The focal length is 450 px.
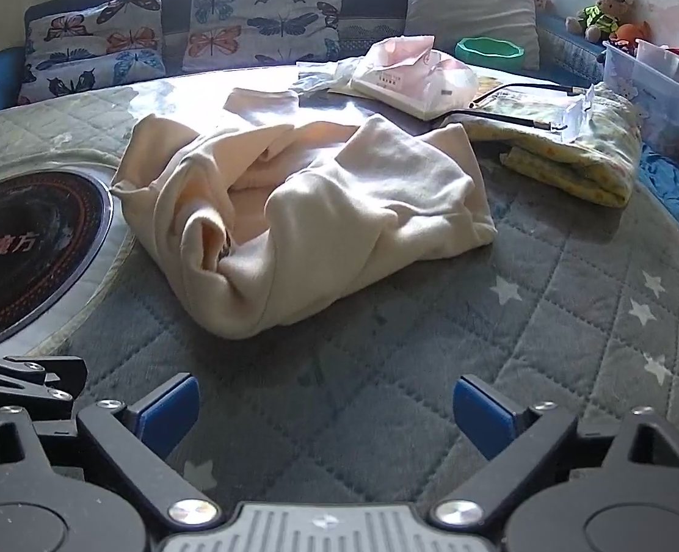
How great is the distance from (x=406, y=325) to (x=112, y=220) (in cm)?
23.5

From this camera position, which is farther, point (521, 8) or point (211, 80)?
point (521, 8)

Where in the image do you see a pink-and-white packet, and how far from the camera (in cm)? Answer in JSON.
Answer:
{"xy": [411, 76], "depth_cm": 42.5}

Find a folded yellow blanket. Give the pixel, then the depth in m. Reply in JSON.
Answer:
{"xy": [570, 140], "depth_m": 0.350}

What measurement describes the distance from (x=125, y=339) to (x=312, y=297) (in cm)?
10.8

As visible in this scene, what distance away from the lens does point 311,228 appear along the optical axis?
0.232 m

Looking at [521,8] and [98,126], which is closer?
[98,126]

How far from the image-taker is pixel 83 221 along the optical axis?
0.317 meters

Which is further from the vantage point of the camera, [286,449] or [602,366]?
[602,366]

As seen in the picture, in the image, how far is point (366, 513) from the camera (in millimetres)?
56

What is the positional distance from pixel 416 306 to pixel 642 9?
1872 mm

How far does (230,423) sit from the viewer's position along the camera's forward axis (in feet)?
0.654

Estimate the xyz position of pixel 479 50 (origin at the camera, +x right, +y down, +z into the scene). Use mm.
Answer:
(554, -876, 1562)

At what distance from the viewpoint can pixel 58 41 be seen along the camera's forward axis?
1388 mm

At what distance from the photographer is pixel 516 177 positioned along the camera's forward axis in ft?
1.220

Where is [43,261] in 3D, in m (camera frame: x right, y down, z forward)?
(-0.216, -0.010, 0.282)

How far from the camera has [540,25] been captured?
5.374 ft

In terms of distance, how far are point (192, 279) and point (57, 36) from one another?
6.117 ft

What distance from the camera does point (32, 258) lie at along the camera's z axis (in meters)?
0.284
